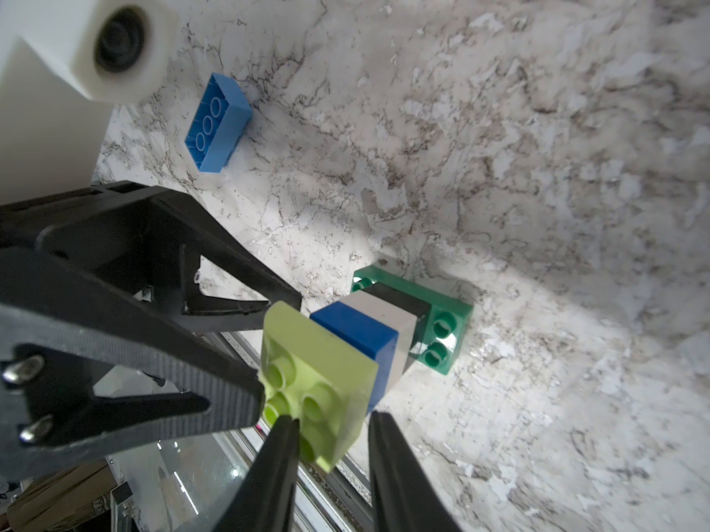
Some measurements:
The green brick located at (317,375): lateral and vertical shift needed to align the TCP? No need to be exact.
left 4 millimeters and up 19 millimeters
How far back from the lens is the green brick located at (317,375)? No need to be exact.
91 millimeters
